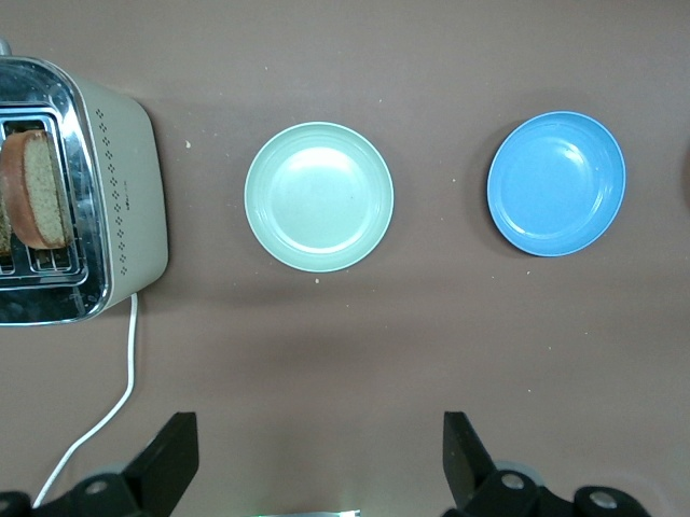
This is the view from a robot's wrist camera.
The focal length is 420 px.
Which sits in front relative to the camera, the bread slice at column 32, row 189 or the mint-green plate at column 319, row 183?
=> the bread slice
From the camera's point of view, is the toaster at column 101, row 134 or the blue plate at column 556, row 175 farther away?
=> the blue plate
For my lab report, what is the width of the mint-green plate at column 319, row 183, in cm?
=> 20 centimeters
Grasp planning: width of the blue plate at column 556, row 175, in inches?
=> 8 inches
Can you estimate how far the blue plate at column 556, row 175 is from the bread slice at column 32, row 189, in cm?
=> 61 centimeters
